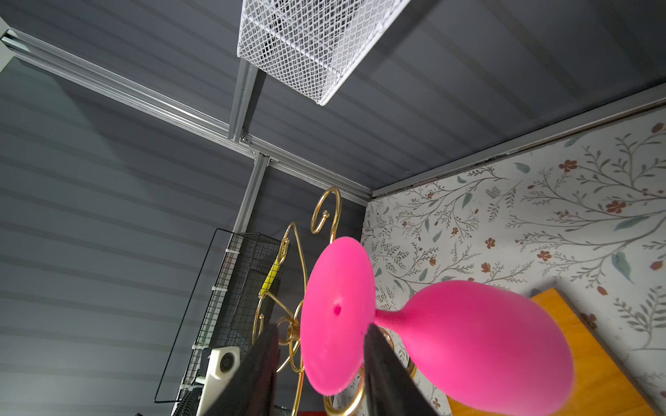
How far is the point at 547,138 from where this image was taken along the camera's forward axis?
1.235 ft

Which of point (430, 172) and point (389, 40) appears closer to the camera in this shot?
point (389, 40)

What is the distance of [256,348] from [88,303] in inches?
25.34

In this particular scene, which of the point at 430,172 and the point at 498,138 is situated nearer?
the point at 498,138

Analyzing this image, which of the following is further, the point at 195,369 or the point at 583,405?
the point at 195,369

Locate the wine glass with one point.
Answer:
(468, 346)

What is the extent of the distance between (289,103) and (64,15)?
1.383 ft

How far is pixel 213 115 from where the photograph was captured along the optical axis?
2.016ft

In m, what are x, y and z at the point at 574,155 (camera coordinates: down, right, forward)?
(-0.065, 0.359, 0.331)

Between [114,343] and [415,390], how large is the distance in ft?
2.239

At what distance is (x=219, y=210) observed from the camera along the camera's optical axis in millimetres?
630

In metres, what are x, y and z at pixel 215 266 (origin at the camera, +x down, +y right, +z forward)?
(0.150, -0.276, 0.604)

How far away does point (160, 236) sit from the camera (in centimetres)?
56.4

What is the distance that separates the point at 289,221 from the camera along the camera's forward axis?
0.711 metres

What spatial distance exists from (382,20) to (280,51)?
0.101m

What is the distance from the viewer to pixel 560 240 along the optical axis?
318 millimetres

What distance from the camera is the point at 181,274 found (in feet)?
1.868

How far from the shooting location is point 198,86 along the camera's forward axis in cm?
52.2
